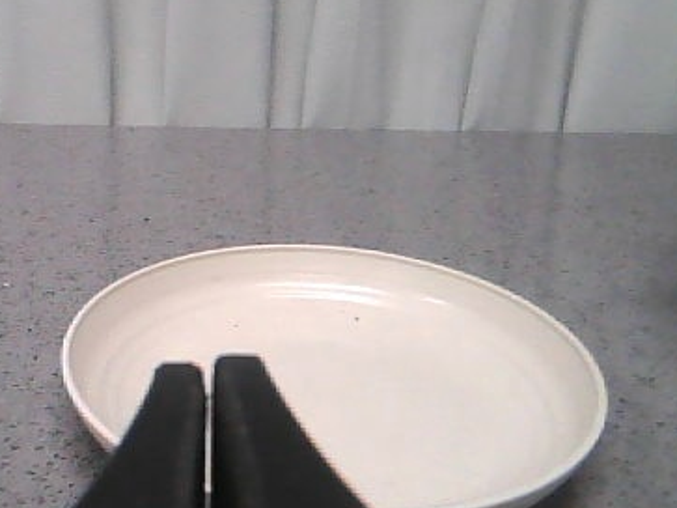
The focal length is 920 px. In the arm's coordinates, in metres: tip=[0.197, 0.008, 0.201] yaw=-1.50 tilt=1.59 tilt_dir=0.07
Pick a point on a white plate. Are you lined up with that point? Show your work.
White plate: pixel (377, 359)
Where the gripper would land, going straight down: below the image
Error right in the image ≈ 0.077 m
Error up in the image ≈ 0.228 m
Image right, in the arm's axes = (cos(yaw), sin(yaw)) = (cos(-1.50), sin(-1.50)) = (0.071, -0.997)
Image up, in the arm's axes = (-sin(yaw), cos(yaw)) = (0.997, 0.071)
Move = error right × image right + error up × image up = 0.077 × (0.071, -0.997) + 0.228 × (0.997, 0.071) = (0.233, -0.061) m
Goal = tip + move = (0.197, 0.008) + (0.233, -0.061) = (0.430, -0.053) m
Distance to move = √(0.233² + (-0.061)²) = 0.241 m
Lined up (within 0.02 m)? 0.241 ≥ 0.02, so no
